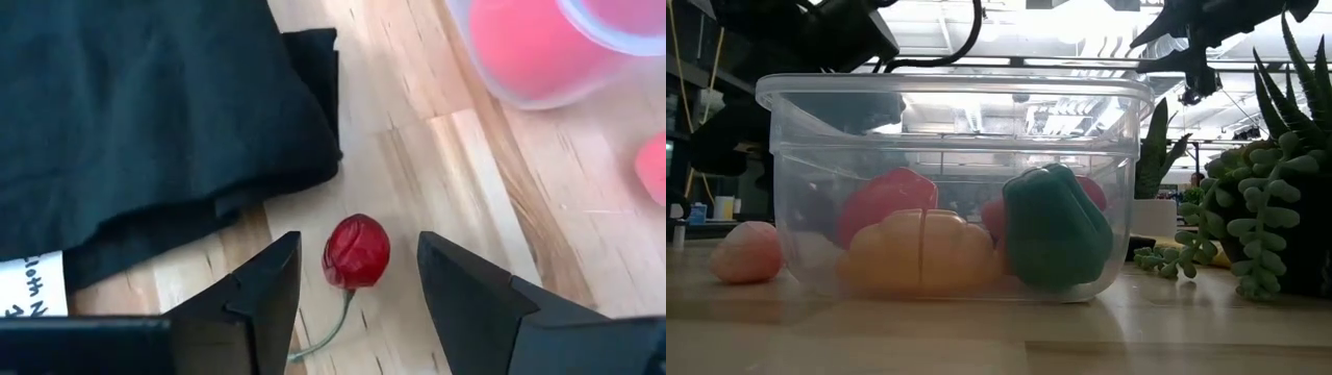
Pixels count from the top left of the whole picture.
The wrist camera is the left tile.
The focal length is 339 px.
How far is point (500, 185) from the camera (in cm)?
12.4
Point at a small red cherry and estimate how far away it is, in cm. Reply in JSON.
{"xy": [355, 251], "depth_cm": 10.5}
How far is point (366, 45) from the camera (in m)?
0.136
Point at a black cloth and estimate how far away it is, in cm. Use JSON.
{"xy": [136, 115], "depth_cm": 11.1}
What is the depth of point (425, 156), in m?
0.127
